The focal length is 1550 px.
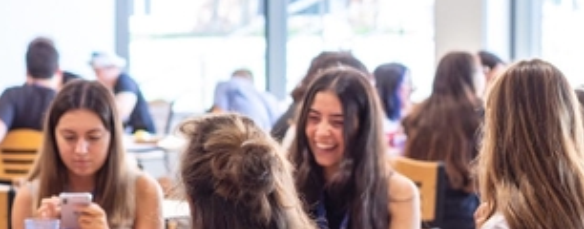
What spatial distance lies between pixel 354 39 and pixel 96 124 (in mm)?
7162

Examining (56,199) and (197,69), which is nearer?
(56,199)

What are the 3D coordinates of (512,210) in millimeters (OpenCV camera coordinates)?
(402, 177, 2885)

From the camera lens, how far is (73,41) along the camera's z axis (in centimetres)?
1174

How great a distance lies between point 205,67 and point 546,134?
909 cm

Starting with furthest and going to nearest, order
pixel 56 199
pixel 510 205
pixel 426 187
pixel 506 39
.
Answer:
1. pixel 506 39
2. pixel 426 187
3. pixel 56 199
4. pixel 510 205

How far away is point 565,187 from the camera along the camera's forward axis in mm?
2901

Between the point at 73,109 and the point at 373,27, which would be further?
the point at 373,27

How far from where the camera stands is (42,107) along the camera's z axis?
762cm

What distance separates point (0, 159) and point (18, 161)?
0.11m

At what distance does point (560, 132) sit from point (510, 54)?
22.8 ft

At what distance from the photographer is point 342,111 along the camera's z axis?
4.07 meters

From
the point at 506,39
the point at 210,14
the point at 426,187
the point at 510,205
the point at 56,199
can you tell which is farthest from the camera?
the point at 210,14

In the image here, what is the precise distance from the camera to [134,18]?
12.2 metres

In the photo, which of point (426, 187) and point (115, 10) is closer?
point (426, 187)

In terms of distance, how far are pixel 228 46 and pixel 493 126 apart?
8882 mm

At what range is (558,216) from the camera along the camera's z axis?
113 inches

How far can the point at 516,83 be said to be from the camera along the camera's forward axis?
2957 mm

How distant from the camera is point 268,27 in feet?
37.9

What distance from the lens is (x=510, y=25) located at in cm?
980

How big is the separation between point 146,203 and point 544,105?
1566 millimetres

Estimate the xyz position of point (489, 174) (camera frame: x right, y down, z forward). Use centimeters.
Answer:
(37, 11, 299)

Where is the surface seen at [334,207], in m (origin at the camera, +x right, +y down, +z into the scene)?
(0.11, 0.24, 4.10)
